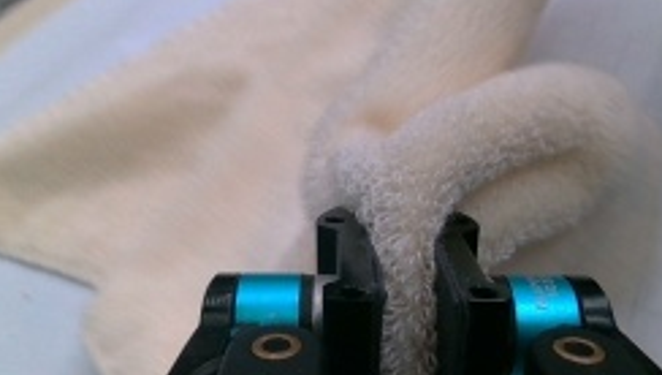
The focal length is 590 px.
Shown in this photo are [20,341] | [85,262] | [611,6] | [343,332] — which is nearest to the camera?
[343,332]

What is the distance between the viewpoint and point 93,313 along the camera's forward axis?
278 millimetres

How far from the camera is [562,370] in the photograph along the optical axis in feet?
0.21

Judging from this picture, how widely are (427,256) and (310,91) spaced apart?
0.28 metres

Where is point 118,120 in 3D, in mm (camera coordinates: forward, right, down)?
(334, -120, -37)

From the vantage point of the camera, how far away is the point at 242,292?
3.32 inches

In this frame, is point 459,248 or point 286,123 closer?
point 459,248

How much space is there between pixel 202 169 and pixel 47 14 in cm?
24.4

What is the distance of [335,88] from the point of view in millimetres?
365

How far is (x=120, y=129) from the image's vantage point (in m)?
0.33

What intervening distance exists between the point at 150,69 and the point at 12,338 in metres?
0.17

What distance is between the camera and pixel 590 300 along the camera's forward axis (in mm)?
80

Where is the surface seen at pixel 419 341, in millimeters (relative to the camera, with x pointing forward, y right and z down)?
(92, 14, 24)

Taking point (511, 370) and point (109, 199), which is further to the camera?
point (109, 199)

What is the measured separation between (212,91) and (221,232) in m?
0.10

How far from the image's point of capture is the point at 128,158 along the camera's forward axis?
33.8 cm

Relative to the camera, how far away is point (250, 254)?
0.29 meters

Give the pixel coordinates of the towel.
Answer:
(462, 156)
